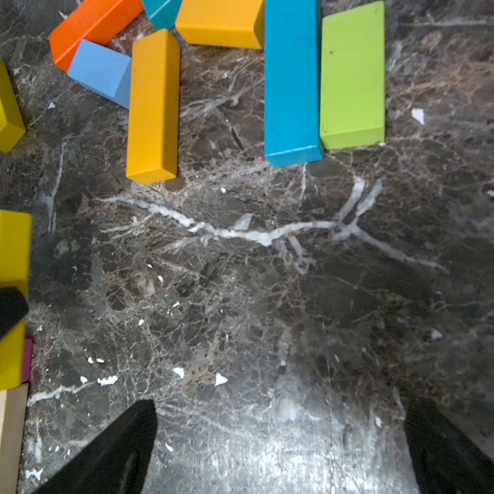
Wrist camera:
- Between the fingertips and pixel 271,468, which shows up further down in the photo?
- In the photo, pixel 271,468 appears further down.
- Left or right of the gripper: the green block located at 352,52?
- Relative to the end effector, the green block located at 352,52 falls on the right.
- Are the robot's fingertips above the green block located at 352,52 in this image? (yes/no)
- No.
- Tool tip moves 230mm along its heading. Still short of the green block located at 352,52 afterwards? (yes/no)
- no
